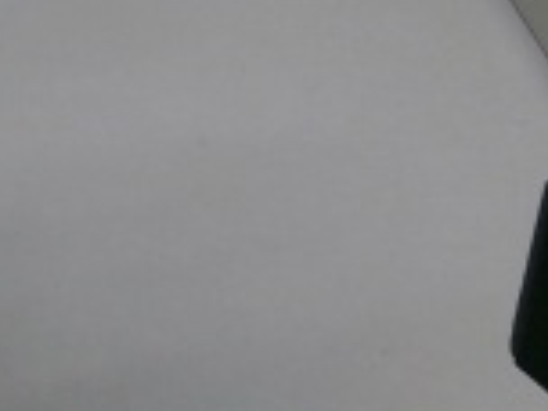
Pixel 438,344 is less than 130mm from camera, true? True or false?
false

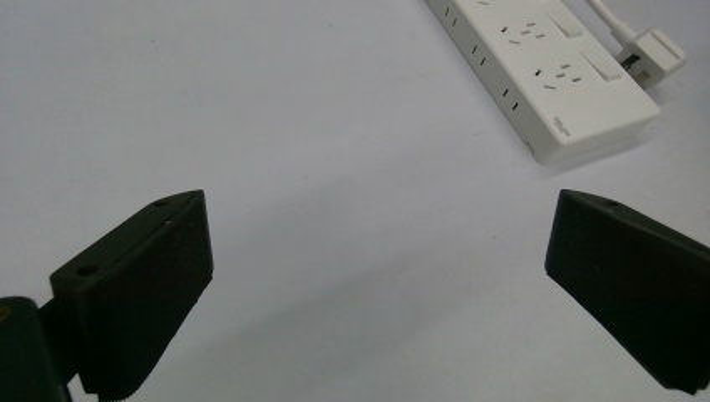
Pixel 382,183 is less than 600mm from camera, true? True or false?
true

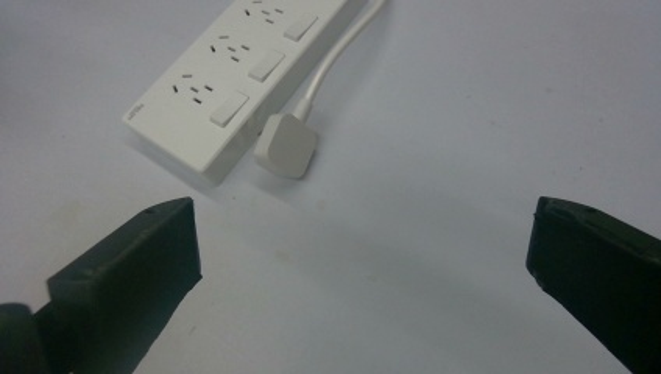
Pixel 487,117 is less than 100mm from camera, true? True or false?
false

